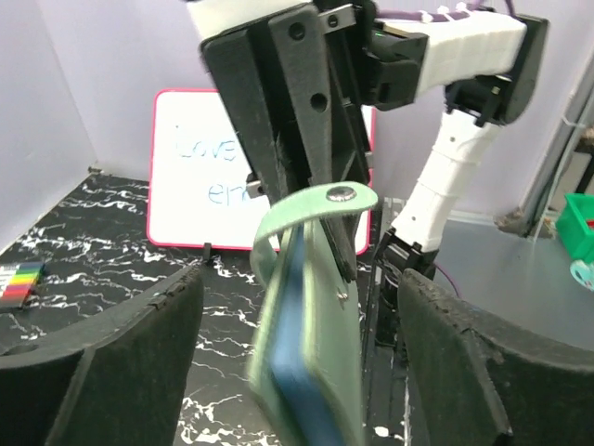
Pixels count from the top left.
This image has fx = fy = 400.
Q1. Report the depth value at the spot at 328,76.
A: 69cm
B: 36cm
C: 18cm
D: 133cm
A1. C

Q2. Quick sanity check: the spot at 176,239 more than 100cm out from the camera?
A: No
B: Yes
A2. A

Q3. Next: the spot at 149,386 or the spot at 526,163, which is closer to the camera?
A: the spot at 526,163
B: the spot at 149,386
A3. B

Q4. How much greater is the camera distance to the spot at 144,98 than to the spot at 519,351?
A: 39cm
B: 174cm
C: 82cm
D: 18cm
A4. C

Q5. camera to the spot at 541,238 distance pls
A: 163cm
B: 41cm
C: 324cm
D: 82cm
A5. D

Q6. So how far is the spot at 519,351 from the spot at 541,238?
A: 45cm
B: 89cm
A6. B

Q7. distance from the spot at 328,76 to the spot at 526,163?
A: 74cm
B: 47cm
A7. A

